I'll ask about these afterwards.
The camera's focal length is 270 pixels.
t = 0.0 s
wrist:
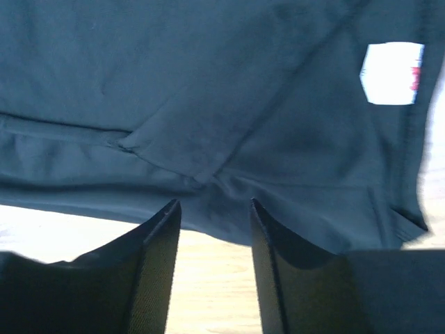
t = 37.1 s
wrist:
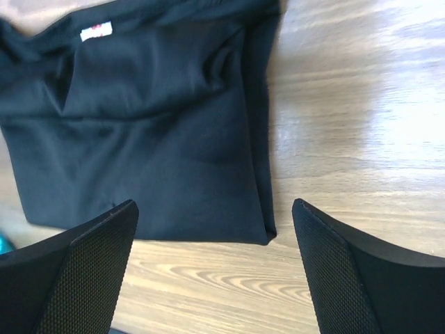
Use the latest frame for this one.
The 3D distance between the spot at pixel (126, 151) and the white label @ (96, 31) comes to 0.088 m.
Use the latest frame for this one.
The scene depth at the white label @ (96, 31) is 0.194 m.
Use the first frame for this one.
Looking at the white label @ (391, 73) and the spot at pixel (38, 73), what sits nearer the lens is the white label @ (391, 73).
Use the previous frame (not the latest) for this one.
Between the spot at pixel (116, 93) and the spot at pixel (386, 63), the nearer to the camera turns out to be the spot at pixel (386, 63).
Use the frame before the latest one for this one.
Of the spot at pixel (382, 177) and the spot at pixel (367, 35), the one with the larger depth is the spot at pixel (382, 177).
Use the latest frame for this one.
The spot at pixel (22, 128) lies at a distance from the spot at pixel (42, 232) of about 0.213 m.
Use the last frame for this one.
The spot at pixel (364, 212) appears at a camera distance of 0.190 m.
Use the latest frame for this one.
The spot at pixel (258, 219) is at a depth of 0.191 m.
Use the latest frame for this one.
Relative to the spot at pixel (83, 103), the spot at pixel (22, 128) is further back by 0.075 m.
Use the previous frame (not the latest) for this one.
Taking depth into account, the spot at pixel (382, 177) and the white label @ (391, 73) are 0.064 m apart.
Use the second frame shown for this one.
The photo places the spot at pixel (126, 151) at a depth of 0.207 m.
